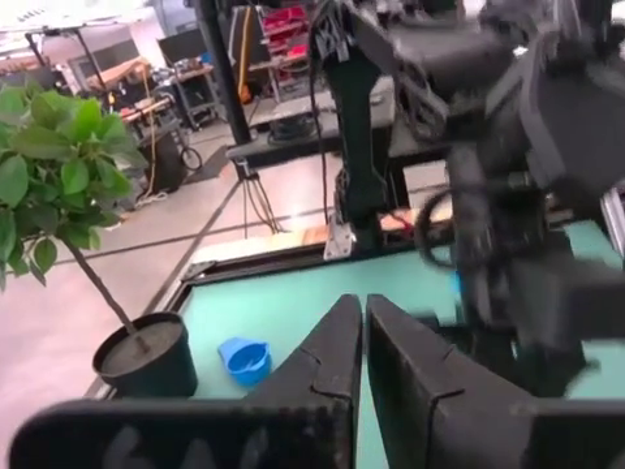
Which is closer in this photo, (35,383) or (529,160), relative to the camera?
(529,160)

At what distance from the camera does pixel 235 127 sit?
1221 mm

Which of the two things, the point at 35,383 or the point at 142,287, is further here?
the point at 142,287

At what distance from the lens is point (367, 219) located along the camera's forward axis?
2.449 feet

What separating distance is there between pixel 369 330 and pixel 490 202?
0.175 meters

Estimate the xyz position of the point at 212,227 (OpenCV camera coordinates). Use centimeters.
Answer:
(-86.4, -6.1, 369.5)

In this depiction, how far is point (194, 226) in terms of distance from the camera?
12.626ft

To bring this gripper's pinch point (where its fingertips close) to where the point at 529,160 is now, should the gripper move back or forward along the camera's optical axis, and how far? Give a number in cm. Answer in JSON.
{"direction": "forward", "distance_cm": 8.5}

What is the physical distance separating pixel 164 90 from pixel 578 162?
18.443ft

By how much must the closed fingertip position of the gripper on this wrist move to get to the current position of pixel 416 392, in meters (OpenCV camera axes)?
(0.003, 0.004, -0.045)

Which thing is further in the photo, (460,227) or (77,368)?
(77,368)

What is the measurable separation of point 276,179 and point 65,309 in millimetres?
2096

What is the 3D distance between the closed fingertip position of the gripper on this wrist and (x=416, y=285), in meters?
0.575

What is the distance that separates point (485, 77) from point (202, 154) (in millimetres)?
5658

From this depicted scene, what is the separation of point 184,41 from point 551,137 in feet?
17.989

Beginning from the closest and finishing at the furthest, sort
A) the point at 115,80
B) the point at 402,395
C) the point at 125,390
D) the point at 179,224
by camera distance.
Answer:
the point at 402,395 < the point at 125,390 < the point at 179,224 < the point at 115,80

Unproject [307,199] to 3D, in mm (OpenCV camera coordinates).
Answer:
(-36, -281, 3468)

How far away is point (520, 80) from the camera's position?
18.8 centimetres

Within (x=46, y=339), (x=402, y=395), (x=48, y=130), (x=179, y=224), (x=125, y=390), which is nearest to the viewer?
(x=402, y=395)

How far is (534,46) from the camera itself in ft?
0.609

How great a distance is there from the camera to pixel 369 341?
0.091m

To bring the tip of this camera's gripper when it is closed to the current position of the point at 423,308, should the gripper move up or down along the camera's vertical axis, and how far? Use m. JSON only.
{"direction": "down", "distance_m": 0.087}

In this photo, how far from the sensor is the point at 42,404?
2.178m

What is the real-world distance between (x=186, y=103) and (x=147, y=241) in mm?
2322

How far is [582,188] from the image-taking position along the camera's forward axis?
6.73 inches

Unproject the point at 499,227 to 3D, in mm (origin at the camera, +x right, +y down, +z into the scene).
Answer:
(105, -4, 234)

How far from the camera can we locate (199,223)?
3.885m
